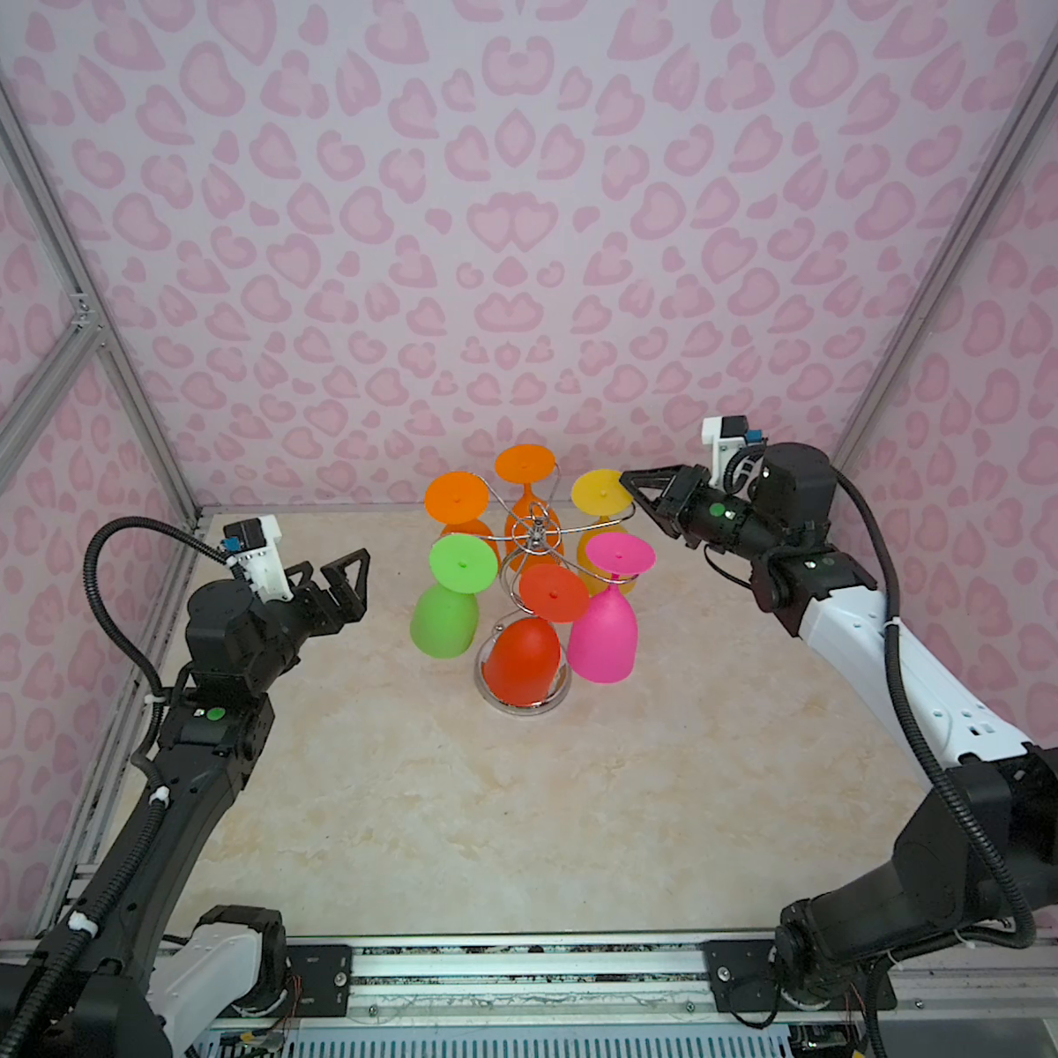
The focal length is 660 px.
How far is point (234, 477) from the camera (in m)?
1.209
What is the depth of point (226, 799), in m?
0.545
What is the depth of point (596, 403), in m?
1.099
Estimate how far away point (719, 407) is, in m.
1.111
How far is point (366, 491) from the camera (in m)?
1.242
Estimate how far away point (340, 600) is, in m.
0.690
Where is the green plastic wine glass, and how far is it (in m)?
(462, 566), 0.712 m
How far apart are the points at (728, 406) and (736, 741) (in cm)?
54.6
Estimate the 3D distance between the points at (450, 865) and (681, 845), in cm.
29.6
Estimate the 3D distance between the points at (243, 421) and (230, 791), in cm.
73.7
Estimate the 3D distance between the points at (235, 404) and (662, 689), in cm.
82.0
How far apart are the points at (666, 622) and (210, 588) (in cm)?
73.2
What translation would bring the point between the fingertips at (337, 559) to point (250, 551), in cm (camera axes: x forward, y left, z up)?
-11.8, 6.2, 0.7
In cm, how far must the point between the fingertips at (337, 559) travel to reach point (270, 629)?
14.5
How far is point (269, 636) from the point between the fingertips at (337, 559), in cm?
15.2
